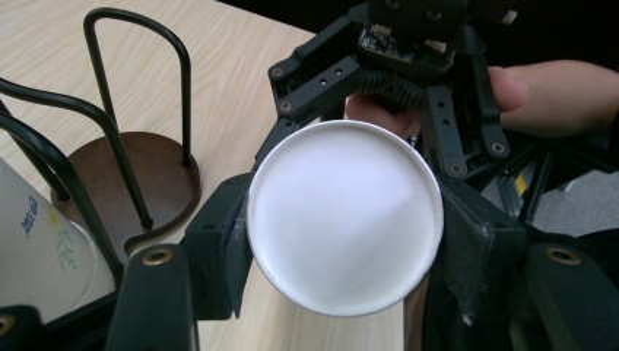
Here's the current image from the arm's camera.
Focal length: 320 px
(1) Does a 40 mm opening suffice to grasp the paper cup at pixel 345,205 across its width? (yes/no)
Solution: no
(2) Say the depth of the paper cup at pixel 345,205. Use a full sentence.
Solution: The paper cup at pixel 345,205 is at a depth of 8.6 cm.
